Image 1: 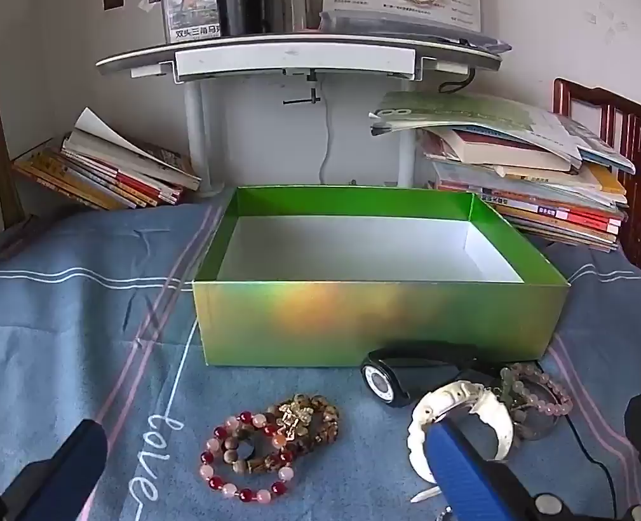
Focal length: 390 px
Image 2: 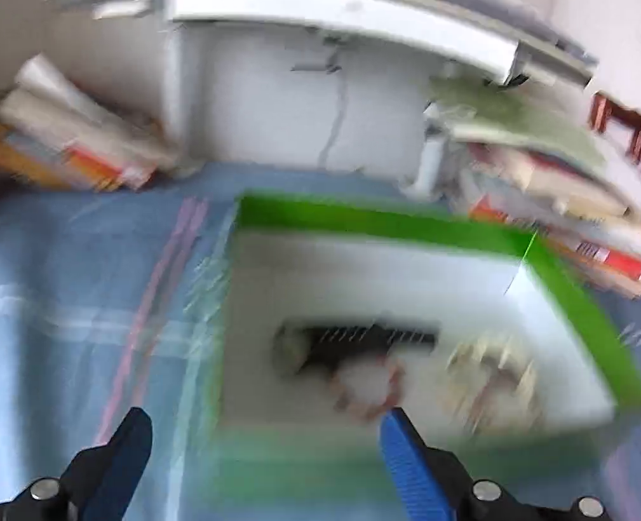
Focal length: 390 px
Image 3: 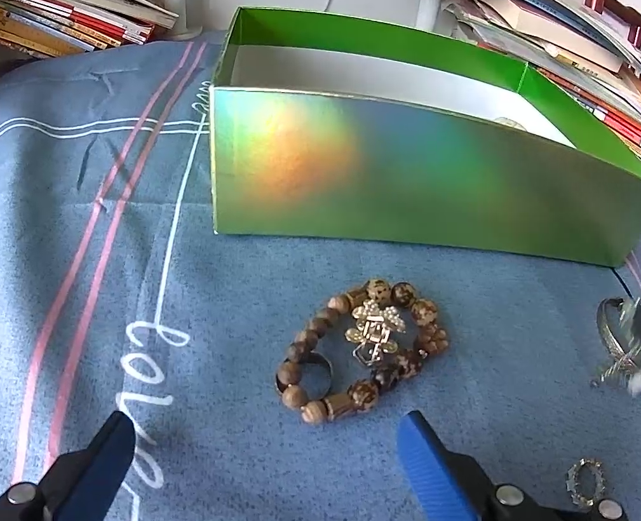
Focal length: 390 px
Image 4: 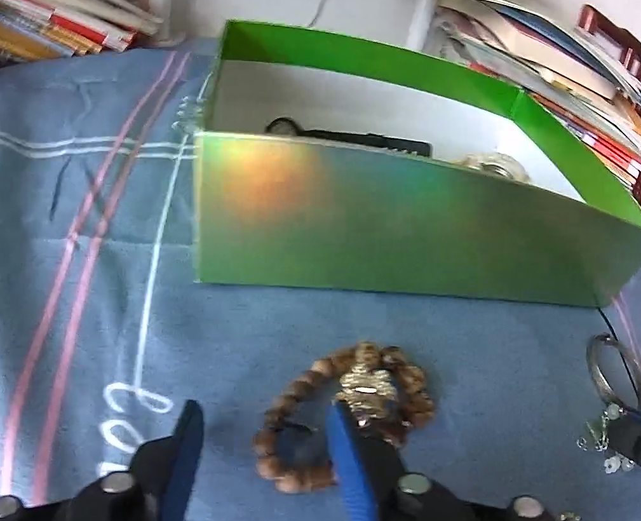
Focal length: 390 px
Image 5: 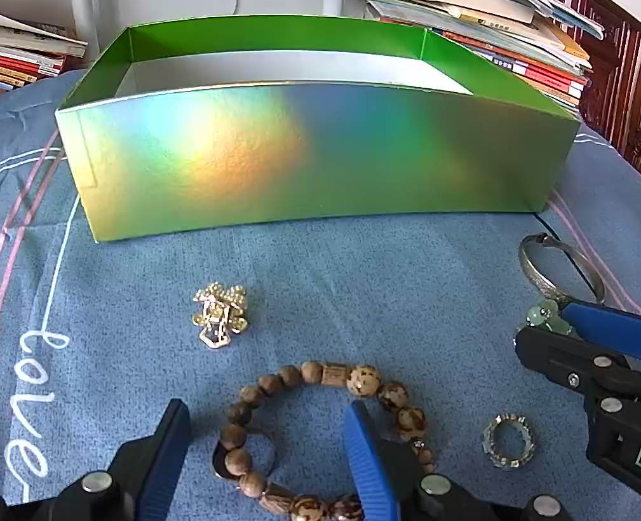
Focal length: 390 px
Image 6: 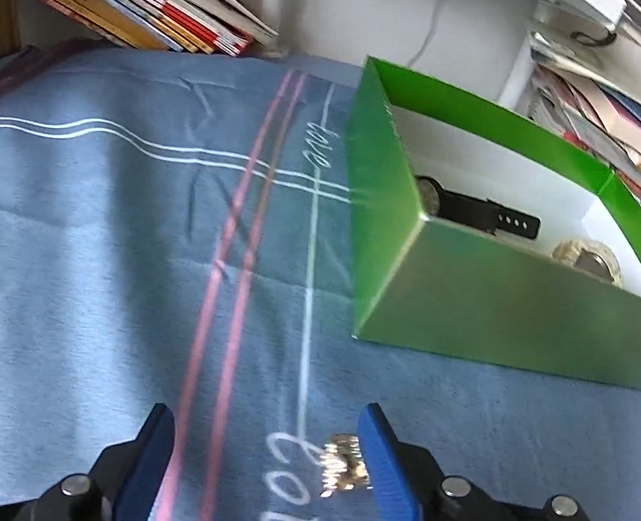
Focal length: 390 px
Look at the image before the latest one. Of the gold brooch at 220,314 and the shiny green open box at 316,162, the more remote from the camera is the shiny green open box.
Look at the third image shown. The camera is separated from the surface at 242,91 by 127 millimetres.
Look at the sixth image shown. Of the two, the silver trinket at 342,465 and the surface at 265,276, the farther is the surface at 265,276.
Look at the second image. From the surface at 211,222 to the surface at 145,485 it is 265 millimetres.
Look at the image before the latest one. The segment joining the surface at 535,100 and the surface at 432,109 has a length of 118 millimetres.
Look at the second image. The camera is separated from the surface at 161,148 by 434 millimetres.
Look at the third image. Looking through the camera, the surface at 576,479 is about 116 millimetres away.
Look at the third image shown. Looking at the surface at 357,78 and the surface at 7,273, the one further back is the surface at 357,78.
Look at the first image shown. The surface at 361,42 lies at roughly 350 millimetres from the camera.
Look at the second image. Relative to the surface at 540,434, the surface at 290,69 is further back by 351 millimetres.
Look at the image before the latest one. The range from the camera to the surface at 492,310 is 170 millimetres.
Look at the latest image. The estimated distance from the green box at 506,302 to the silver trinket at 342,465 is 92 millimetres.
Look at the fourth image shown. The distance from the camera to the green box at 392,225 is 151 millimetres.
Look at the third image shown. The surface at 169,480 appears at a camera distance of 101 millimetres.
